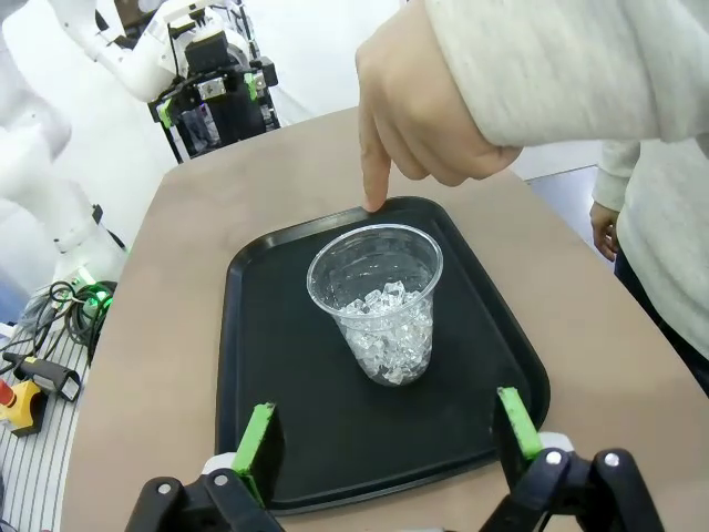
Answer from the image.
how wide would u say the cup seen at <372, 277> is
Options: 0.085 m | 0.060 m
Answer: 0.085 m
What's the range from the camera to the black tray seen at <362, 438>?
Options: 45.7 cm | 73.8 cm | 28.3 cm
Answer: 28.3 cm
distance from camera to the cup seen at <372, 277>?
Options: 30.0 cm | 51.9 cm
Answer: 30.0 cm
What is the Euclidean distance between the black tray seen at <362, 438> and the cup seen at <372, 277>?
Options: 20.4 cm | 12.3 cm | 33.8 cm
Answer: 12.3 cm
